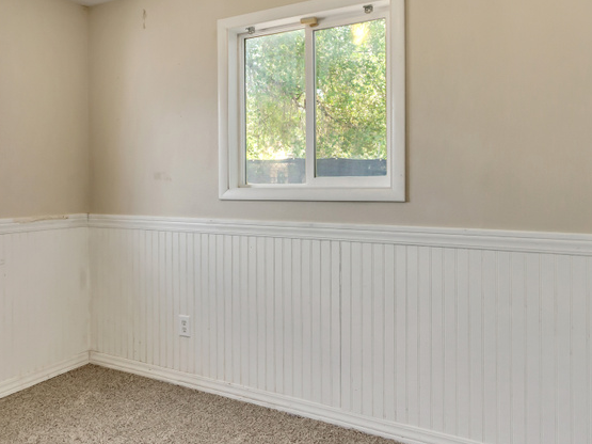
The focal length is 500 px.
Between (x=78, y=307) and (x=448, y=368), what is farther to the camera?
(x=78, y=307)

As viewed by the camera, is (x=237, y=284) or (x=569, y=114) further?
(x=237, y=284)

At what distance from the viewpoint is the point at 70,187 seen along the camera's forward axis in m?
3.16

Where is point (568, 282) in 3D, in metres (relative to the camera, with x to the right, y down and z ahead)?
(1.05, 0.23, 2.19)

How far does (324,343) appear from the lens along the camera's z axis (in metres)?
2.64

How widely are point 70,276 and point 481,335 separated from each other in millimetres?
2397

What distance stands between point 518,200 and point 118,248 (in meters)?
2.30

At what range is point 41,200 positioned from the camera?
2.94 meters

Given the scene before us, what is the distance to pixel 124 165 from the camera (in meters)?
3.17

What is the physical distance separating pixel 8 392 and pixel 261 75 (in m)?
2.31

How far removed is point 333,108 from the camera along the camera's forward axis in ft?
8.76

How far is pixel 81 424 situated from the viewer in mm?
2431

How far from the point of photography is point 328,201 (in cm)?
259

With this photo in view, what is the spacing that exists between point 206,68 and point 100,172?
105cm

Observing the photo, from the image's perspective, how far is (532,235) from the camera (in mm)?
2222

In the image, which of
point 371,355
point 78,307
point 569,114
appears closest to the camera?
point 569,114

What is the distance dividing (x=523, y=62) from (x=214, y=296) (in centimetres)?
191

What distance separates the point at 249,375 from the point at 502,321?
1316 mm

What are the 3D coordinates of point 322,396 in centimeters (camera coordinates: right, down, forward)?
(11, 87, 266)

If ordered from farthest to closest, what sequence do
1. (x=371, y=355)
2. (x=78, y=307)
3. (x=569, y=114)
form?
1. (x=78, y=307)
2. (x=371, y=355)
3. (x=569, y=114)

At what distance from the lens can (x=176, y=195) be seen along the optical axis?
9.87 ft

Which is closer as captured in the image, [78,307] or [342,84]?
[342,84]

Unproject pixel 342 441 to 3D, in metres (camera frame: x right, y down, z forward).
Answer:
(0.20, 1.00, 2.44)
